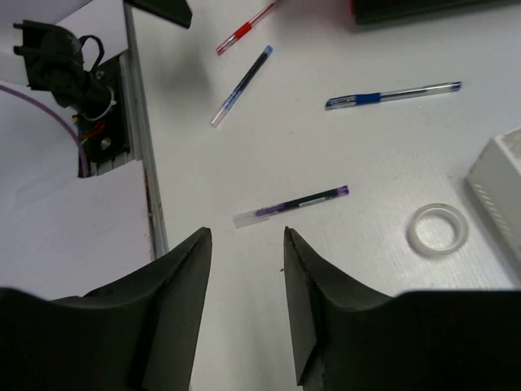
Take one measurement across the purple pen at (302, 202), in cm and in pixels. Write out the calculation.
True span ≈ 14.4 cm
Endpoints: (234, 222), (348, 189)
Span in the image = √((348 − 234)² + (222 − 189)²) = 119 px
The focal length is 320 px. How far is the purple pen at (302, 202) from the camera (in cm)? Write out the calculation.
Depth = focal length × true span ÷ span in the image = 320 × 14.4 ÷ 119 = 38.7 cm
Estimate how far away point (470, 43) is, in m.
0.366
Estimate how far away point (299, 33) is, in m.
0.456
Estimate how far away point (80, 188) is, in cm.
51.2
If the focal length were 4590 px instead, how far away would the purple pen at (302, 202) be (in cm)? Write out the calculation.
Depth = focal length × true span ÷ span in the image = 4590 × 14.4 ÷ 119 = 555.4 cm
